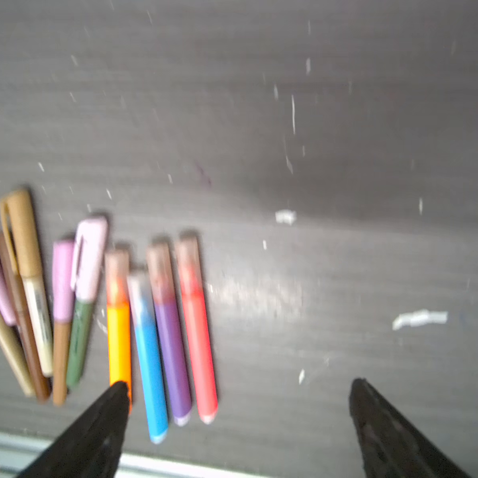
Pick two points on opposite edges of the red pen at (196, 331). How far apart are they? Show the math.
True span ≈ 13.6 cm
Opposite edges: (185, 237), (208, 423)
Apparent span = √((208 - 185)² + (423 - 237)²) = 187 px
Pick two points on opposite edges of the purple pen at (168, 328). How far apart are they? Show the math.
True span ≈ 13.5 cm
Opposite edges: (156, 244), (183, 425)
Apparent span = √((183 - 156)² + (425 - 244)²) = 183 px
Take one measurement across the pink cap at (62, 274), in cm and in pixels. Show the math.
True span ≈ 6.0 cm
Opposite edges: (62, 240), (62, 322)
Apparent span = 322 - 240 = 82 px
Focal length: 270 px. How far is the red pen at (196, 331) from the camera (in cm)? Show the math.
Distance = focal length × true span / apparent span = 270 × 13.6 / 187 = 19.6 cm
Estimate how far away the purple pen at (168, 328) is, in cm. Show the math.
Distance = focal length × true span / apparent span = 270 × 13.5 / 183 = 19.9 cm
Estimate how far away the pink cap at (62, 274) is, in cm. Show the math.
Distance = focal length × true span / apparent span = 270 × 6.0 / 82 = 19.8 cm
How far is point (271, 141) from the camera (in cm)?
16.2
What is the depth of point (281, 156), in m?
0.164
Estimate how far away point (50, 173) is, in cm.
18.3
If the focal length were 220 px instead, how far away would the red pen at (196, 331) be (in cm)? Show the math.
Distance = focal length × true span / apparent span = 220 × 13.6 / 187 = 16.0 cm
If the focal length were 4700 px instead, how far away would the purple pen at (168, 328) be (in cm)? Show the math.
Distance = focal length × true span / apparent span = 4700 × 13.5 / 183 = 346.7 cm
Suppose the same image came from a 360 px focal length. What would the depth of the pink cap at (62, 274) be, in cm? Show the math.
Distance = focal length × true span / apparent span = 360 × 6.0 / 82 = 26.3 cm
